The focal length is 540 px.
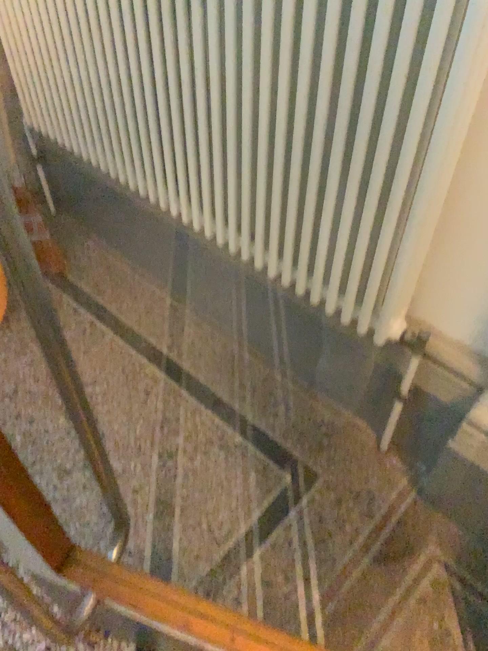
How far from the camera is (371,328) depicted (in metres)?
1.15

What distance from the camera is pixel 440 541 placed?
1327 millimetres

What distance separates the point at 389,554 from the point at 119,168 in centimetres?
130

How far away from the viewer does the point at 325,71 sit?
3.10 feet

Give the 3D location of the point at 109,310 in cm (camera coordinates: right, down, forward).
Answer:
(-47, -3, 189)

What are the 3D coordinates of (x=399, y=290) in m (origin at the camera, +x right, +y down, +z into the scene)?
(0.31, -0.06, 1.08)

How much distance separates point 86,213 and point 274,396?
1.10 m

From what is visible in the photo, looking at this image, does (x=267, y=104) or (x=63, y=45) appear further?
(x=63, y=45)

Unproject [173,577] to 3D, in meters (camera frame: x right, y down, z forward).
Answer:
(-0.17, 0.62, 1.29)

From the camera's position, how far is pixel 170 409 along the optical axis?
1.61 meters

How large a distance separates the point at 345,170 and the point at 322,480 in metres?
0.83

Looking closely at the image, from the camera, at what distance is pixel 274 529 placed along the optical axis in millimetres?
1371

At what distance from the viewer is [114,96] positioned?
1426mm

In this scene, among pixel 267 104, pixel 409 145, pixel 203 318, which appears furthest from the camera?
pixel 203 318

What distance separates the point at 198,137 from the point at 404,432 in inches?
37.3

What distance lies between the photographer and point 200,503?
1.41 meters

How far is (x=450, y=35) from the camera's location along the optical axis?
0.62 metres

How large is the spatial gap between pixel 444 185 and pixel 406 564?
985mm

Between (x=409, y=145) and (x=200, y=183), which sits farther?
(x=200, y=183)

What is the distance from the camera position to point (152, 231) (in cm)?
187

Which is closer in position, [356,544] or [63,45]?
[356,544]

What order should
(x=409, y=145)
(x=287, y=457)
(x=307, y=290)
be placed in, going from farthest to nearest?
(x=287, y=457) > (x=307, y=290) > (x=409, y=145)

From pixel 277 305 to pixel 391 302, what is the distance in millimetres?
486
